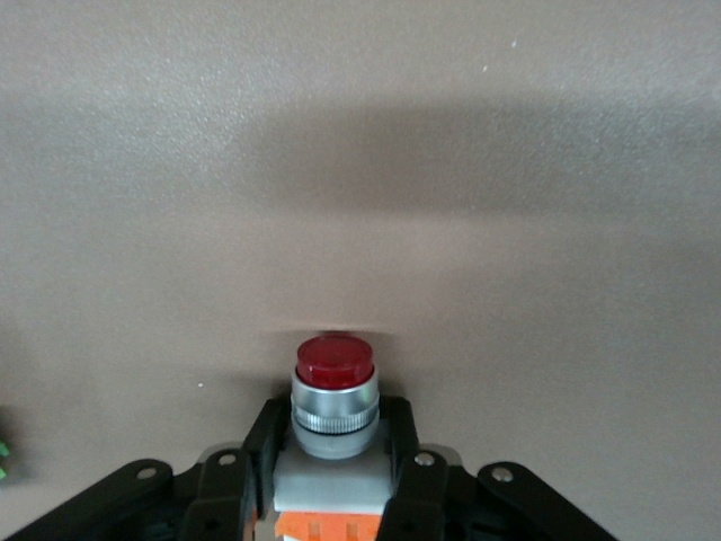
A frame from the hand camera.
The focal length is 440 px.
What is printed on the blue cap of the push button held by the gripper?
The cap of the push button is red rather than blue, and no printing is visible on it.
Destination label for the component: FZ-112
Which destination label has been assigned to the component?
The assigned destination label is FZ-112.
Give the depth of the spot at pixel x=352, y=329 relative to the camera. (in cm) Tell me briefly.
It's roughly 14.8 centimeters from the lens.
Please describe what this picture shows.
A black two-jaw gripper holds a push button with a red cap, a silver metallic collar and a grey and orange body above a plain greyish-beige surface.
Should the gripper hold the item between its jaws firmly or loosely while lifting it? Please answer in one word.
Firmly
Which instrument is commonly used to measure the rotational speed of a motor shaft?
A tachometer
